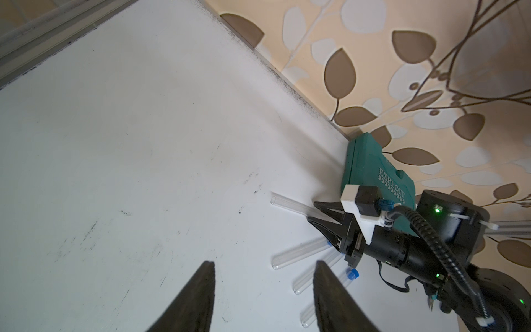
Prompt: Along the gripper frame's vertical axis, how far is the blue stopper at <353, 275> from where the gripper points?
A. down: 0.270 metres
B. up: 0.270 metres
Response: A

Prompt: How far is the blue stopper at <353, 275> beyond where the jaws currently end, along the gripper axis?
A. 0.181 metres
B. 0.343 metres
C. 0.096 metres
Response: A

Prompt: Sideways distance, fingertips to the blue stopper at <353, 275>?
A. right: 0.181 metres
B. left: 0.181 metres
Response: A

